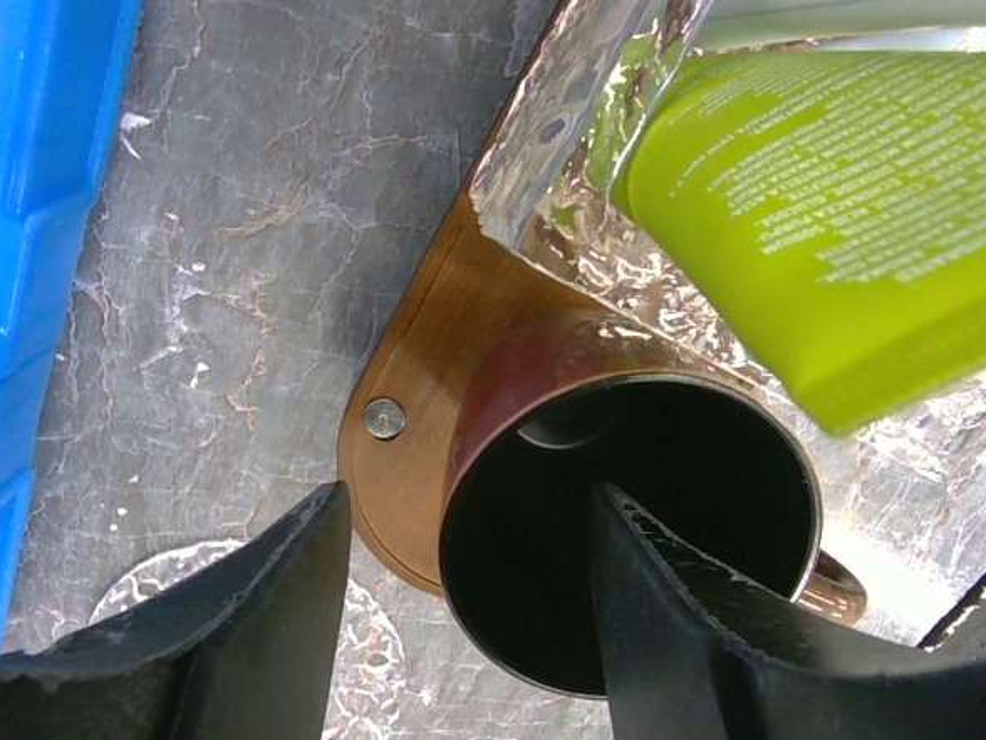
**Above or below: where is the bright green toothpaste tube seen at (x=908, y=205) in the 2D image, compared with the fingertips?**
Above.

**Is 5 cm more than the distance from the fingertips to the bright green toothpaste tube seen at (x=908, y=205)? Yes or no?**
No.

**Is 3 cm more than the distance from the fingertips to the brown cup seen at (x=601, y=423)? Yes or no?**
No.

